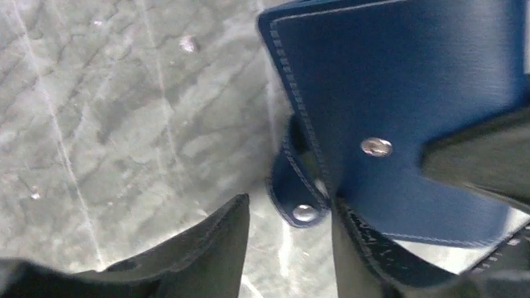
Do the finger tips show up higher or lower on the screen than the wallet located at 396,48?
Lower

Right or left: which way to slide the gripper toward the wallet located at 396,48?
Right

